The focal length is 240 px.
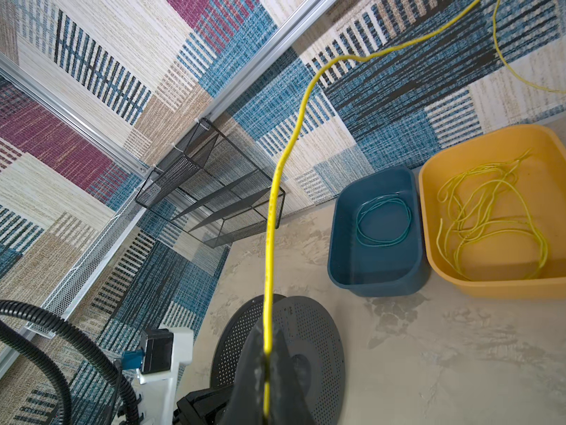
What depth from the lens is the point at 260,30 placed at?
442mm

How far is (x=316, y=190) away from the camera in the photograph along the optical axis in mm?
716

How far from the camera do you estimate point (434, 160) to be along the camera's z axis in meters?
0.455

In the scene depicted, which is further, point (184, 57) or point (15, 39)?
point (15, 39)

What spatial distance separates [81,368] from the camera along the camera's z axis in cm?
58.4

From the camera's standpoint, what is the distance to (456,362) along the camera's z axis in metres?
0.330

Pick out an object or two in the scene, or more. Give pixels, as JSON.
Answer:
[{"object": "thin yellow cable", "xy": [273, 206]}]

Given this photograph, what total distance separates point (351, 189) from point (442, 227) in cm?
19.5

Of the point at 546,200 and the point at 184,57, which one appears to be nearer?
the point at 546,200

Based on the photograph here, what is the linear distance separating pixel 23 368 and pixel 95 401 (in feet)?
0.602

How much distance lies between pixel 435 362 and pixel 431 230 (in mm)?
174

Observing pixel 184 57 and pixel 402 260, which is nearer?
pixel 402 260

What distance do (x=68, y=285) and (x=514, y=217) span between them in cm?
90.3

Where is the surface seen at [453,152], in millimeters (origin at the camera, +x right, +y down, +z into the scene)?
(299, -100, 444)

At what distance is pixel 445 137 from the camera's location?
0.525 meters

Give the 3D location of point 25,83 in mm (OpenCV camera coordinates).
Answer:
(-729, -341, 619)

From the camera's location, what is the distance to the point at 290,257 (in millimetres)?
666

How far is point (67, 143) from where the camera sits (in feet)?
2.223
